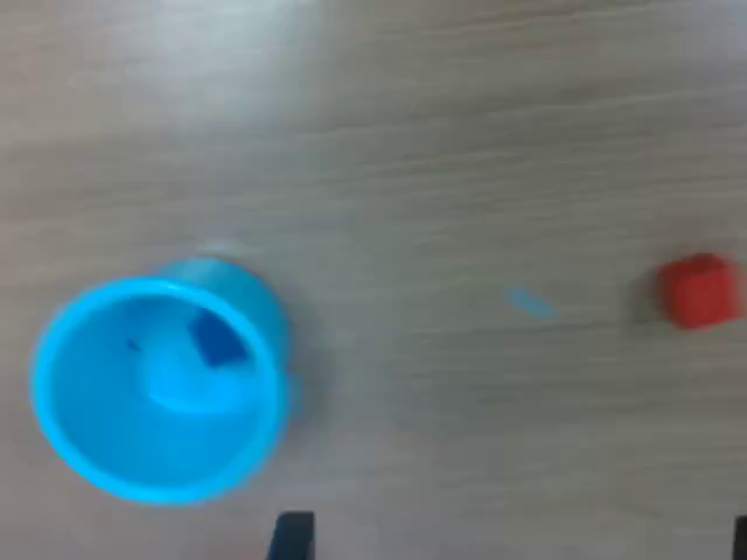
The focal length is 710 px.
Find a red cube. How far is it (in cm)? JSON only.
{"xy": [698, 285], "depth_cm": 31.7}
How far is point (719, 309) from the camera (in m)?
0.319
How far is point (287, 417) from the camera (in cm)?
36.7
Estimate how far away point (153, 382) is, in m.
0.354
